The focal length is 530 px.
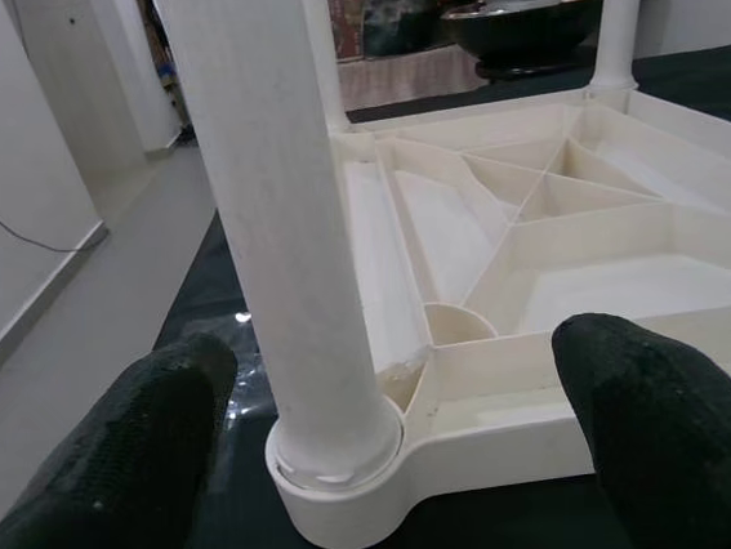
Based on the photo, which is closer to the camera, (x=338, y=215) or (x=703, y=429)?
(x=703, y=429)

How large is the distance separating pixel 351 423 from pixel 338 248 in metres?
0.056

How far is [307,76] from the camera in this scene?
12.3 centimetres

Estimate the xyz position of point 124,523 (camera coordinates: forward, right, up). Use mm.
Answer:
(60, -28, -29)

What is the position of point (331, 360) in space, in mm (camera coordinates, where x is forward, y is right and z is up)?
(150, -10, -25)

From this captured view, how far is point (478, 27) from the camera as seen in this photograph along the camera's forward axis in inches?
35.33

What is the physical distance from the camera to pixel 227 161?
0.127m

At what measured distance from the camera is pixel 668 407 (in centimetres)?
6.9

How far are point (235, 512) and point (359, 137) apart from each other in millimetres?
334

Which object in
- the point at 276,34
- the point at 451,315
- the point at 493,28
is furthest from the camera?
the point at 493,28

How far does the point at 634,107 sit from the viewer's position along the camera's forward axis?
472 millimetres

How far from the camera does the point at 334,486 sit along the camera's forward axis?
0.537ft

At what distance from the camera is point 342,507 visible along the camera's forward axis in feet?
0.536

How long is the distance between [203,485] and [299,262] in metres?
0.067

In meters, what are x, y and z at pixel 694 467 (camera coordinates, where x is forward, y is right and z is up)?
(0.064, 0.041, -0.024)

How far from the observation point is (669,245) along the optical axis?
280 millimetres

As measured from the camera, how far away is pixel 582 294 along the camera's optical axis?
0.858ft

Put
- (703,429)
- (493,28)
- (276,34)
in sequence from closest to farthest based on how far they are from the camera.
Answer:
(703,429)
(276,34)
(493,28)

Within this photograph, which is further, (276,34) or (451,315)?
(451,315)

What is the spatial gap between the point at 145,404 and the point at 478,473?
138 mm

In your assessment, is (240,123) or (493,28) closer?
(240,123)

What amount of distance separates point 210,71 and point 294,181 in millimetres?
31

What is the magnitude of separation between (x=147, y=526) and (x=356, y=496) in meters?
0.110
